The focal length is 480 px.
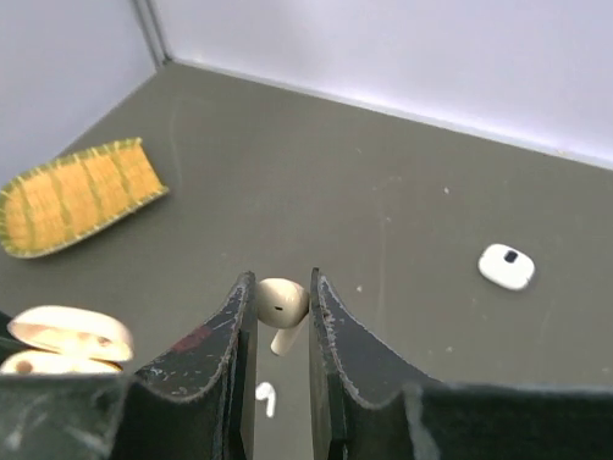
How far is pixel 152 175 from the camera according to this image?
0.65 meters

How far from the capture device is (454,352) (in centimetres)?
48.1

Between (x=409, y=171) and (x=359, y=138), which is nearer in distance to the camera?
(x=409, y=171)

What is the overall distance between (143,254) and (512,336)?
1.411ft

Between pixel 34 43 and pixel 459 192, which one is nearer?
pixel 459 192

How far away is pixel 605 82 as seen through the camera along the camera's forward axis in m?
0.57

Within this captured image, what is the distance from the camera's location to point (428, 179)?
0.63 meters

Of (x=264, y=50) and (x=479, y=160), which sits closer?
(x=479, y=160)

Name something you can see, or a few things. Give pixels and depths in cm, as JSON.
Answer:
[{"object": "pale earbud", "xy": [280, 303], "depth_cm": 14.6}]

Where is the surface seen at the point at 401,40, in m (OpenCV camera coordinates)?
(0.132, -0.264, 0.661)

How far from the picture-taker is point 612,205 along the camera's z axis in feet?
1.90

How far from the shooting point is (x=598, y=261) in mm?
532

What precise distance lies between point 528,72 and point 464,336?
1.160ft

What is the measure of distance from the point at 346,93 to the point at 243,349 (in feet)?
2.37

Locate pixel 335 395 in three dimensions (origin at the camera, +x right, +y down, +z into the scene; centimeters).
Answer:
(0.4, 2.3, 6.7)

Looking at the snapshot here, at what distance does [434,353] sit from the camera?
48.2cm

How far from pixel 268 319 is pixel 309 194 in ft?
1.61

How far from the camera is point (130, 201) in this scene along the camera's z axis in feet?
2.03
